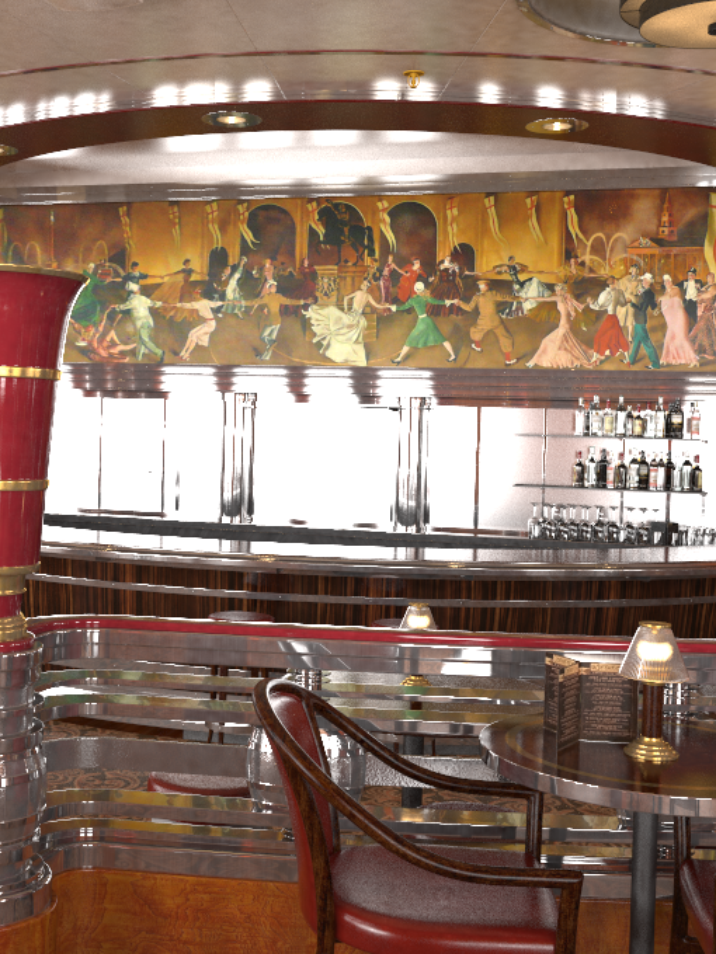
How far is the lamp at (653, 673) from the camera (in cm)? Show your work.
Opposite edges: (653, 622), (653, 764)
Real size: about 27.1 cm
Apparent size = 764 - 622 = 142 px
Focal length: about 1240 px
Depth = focal length * real size / apparent size = 1240 * 27.1 / 142 = 236.6 cm
